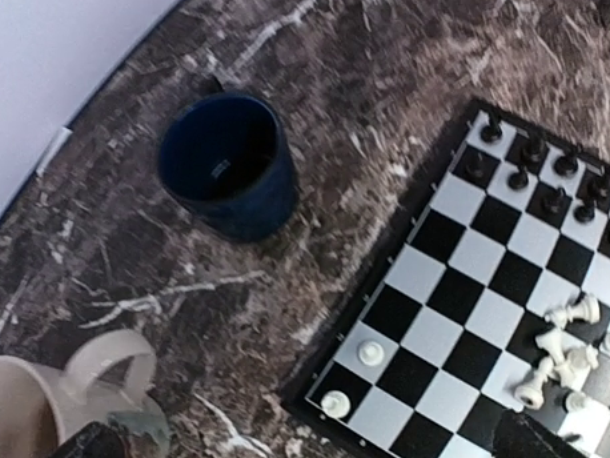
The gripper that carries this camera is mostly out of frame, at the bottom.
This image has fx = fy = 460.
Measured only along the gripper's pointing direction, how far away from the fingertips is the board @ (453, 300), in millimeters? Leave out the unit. 180
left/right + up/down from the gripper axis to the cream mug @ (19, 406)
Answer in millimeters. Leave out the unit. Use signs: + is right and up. [-183, -126]
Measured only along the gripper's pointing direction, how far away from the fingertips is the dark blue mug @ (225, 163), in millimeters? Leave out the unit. 281
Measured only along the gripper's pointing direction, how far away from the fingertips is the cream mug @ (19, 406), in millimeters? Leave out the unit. 101
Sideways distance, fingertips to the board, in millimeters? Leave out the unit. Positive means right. +100
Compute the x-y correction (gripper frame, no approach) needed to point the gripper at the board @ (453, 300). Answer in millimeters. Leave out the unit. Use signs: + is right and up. [+100, -88]
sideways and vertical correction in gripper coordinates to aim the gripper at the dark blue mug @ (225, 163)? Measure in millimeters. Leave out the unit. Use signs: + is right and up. [-62, -26]
